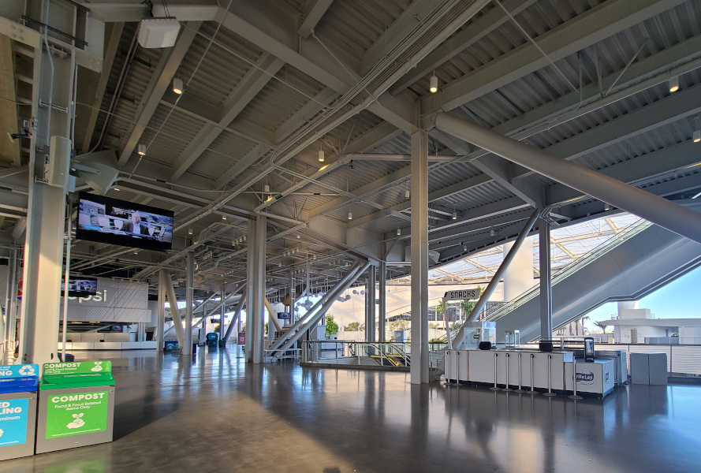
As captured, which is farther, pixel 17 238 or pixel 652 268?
pixel 17 238

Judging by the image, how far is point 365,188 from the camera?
1784 centimetres

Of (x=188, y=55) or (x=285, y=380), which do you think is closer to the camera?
(x=188, y=55)

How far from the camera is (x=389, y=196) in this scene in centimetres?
1938

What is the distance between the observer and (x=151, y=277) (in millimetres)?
45062

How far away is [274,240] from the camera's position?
28.2m

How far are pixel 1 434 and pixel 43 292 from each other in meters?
2.20

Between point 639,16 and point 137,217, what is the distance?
14.2 meters

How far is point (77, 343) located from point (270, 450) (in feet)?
132

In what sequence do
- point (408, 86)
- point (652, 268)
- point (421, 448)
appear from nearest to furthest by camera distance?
point (421, 448), point (408, 86), point (652, 268)

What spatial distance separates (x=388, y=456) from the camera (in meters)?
5.22

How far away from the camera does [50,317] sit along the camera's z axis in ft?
22.1

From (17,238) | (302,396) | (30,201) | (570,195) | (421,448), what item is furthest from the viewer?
(17,238)

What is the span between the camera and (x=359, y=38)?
10.0 m

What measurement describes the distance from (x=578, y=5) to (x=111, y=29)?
1003 centimetres

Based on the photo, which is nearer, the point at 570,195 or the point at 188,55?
the point at 188,55

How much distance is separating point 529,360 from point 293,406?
19.7 feet

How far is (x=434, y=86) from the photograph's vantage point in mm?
9875

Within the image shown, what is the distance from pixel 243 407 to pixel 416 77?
8.83m

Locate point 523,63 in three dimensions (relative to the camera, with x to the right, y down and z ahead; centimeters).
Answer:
(387, -388, 959)

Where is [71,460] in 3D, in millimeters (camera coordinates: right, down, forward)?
(-3354, 2696, 5137)

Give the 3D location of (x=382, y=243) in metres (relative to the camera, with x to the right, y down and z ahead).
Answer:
(1.99, 0.46, 26.27)

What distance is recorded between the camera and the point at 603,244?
2028cm
